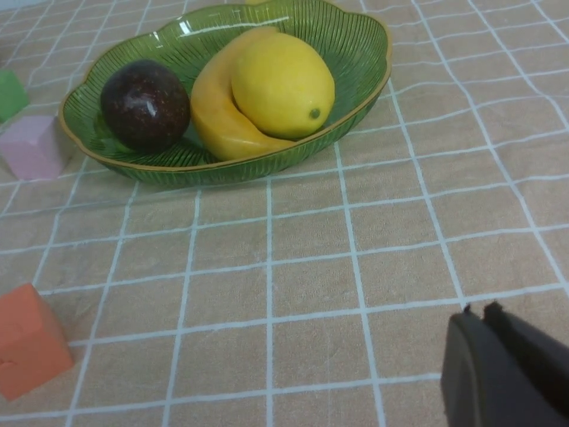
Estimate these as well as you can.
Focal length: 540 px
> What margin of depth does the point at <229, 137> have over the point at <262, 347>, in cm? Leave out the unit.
9.7
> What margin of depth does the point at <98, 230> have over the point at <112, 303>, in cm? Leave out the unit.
5.0
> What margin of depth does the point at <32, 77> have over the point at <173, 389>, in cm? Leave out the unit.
29.9
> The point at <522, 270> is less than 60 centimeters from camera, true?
yes
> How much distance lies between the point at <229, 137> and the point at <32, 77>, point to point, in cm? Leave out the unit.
30.8
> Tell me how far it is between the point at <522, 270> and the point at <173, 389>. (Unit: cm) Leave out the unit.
18.3
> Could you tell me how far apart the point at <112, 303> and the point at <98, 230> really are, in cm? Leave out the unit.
6.8
